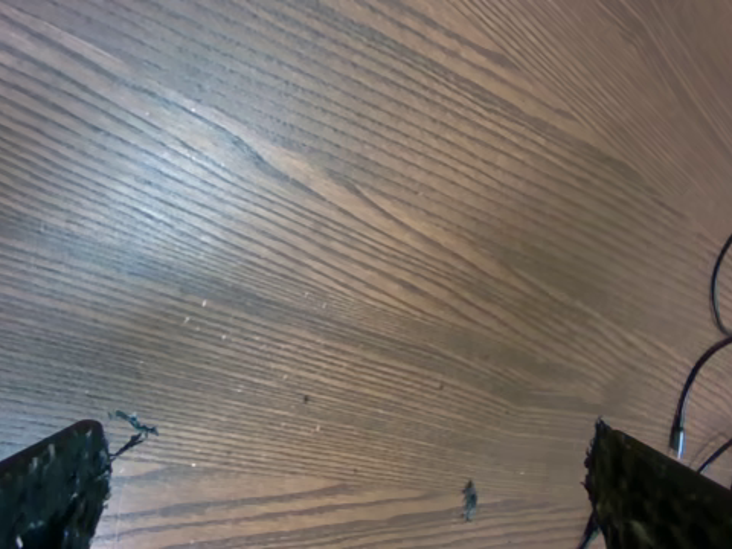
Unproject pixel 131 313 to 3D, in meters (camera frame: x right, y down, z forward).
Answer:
(-0.103, 0.017, 0.216)

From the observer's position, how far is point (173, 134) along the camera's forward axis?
215 millimetres

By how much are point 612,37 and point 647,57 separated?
5.0 cm

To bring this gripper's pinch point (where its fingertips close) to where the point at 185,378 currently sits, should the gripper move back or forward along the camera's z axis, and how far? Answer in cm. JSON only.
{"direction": "forward", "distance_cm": 13.7}

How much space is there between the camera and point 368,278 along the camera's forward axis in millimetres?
282

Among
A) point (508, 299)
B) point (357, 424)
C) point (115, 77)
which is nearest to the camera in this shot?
point (115, 77)

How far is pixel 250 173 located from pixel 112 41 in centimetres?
7.7

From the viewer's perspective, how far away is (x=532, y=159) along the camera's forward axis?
34.4cm

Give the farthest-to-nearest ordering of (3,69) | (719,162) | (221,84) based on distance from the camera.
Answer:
(719,162)
(221,84)
(3,69)

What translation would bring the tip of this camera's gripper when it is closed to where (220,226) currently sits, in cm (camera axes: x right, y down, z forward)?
(-6.6, -5.7, 13.7)

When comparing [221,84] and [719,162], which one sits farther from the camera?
[719,162]

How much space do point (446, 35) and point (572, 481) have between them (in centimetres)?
36.7

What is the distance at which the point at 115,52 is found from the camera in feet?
0.65

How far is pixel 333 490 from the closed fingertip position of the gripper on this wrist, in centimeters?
21.5

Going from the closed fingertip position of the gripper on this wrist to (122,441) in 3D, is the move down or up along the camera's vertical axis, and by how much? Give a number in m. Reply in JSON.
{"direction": "down", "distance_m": 0.042}

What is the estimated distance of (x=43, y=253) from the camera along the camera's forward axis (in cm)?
19.4

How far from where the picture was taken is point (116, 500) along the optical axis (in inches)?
8.75

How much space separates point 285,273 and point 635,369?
36.2 centimetres

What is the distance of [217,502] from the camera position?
0.819 ft

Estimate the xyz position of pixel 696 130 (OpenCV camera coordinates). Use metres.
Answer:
(0.303, -0.133, 0.459)

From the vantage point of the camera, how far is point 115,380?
21.6 cm

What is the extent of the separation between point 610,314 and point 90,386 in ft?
1.28

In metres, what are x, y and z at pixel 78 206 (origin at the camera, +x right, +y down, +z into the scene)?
(-0.118, -0.028, 0.199)

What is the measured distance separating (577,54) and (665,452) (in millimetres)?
406

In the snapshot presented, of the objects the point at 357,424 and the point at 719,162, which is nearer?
the point at 357,424

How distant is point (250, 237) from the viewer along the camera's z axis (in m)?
0.24

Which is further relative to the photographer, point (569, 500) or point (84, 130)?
point (569, 500)
